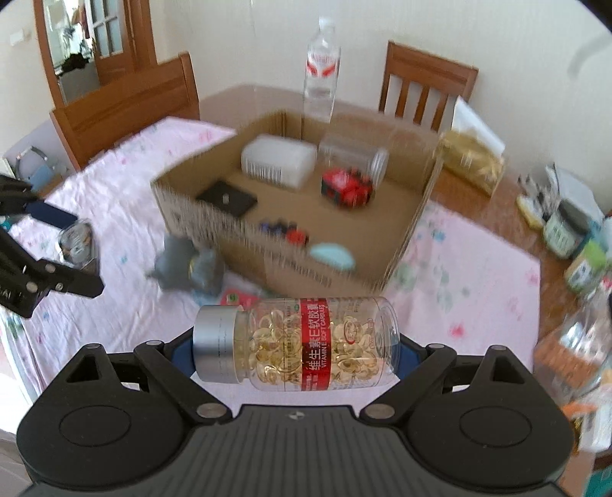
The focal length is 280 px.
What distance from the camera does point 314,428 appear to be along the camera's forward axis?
5.1 cm

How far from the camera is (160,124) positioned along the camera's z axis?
1.738 feet

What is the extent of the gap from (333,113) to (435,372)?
2.005 ft

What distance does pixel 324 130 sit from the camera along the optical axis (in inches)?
15.21

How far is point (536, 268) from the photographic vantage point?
0.994ft

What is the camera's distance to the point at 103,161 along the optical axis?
437 mm

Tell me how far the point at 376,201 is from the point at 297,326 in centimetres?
28.3

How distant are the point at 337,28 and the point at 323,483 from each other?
1431mm

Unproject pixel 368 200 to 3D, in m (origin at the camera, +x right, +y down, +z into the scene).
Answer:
(0.089, -0.076, 0.336)

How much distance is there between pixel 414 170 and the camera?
0.352 meters

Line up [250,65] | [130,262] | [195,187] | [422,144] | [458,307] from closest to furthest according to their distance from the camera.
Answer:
[458,307] → [130,262] → [195,187] → [422,144] → [250,65]

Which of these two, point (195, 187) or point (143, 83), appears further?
point (143, 83)

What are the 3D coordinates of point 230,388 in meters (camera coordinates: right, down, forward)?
(-0.055, 0.105, 0.216)

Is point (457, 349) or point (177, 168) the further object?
point (177, 168)

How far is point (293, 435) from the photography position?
0.049 metres

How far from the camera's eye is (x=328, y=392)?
0.708 feet

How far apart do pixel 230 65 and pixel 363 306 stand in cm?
175.6

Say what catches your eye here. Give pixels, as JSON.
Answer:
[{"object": "clear jar", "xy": [352, 156]}]
